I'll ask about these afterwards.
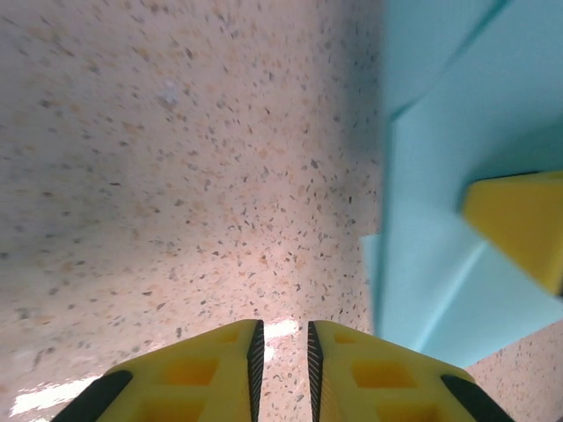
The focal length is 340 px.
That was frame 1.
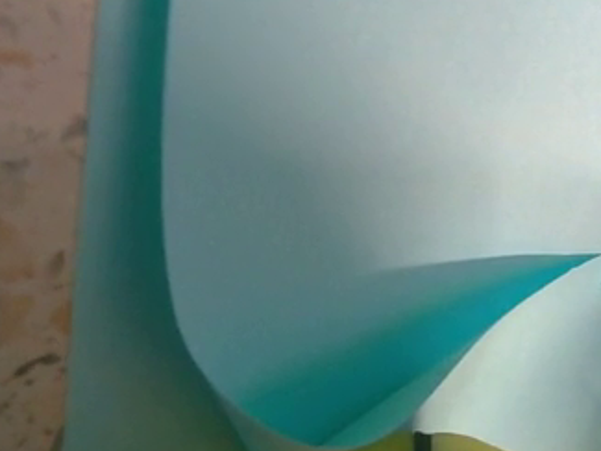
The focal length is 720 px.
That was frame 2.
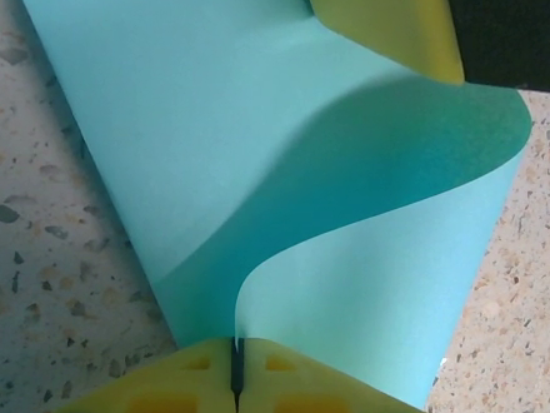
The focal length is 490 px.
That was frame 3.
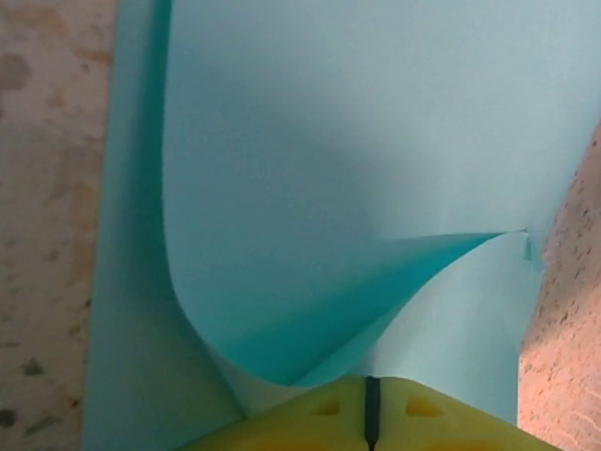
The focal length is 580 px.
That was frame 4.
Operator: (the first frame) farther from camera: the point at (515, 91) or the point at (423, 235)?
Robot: It's the point at (423, 235).
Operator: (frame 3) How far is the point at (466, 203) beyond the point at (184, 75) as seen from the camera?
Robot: Looks like 1.7 inches.
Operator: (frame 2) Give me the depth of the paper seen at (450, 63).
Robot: About 2.8 inches.
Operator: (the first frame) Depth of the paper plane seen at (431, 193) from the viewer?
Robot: Roughly 5.1 inches from the viewpoint.
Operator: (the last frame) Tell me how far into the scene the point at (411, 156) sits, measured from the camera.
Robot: The depth is 3.1 inches.
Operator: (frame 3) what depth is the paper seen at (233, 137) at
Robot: Maybe 3.8 inches.
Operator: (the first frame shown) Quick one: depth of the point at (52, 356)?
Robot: Maybe 4.7 inches.
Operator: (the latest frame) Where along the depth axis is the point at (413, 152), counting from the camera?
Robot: Maybe 3.1 inches.
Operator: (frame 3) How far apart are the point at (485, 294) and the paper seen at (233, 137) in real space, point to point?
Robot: They're about 3.6 inches apart.
